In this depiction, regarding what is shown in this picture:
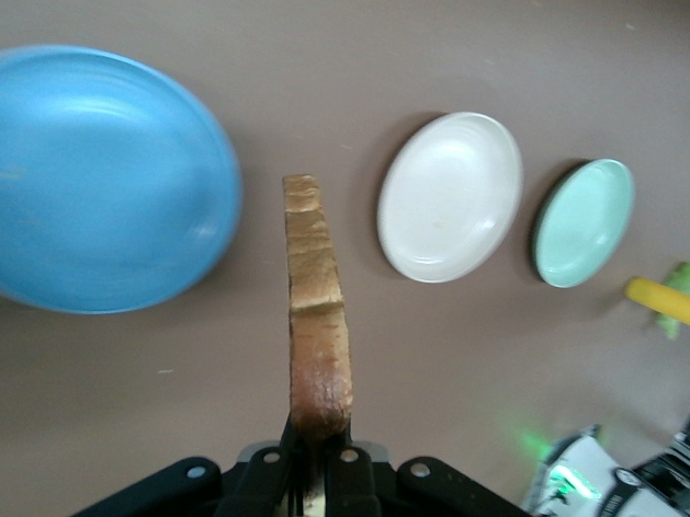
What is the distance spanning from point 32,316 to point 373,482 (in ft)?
1.177

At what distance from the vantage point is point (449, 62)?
440mm

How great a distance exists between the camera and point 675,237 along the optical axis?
0.824 meters

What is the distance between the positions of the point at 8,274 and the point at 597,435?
121.9 centimetres

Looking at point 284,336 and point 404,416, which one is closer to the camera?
point 284,336

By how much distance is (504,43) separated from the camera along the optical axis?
463mm

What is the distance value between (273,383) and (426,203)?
0.273 meters

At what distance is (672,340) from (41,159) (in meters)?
1.291

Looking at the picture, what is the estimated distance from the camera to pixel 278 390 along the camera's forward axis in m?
0.501

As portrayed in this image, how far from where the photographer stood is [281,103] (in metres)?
0.377

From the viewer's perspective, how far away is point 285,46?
360 millimetres

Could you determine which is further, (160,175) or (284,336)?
(284,336)

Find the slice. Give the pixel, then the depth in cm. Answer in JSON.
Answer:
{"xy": [316, 313], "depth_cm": 12.4}

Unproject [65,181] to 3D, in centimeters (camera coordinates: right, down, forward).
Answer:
(-20.8, -5.7, 31.5)

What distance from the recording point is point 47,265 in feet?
1.077

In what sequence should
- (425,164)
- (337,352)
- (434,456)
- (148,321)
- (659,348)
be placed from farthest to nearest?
1. (659,348)
2. (434,456)
3. (425,164)
4. (148,321)
5. (337,352)

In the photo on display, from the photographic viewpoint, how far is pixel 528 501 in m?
0.996

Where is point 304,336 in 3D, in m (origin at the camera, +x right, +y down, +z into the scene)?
(-0.011, 0.022, 0.120)
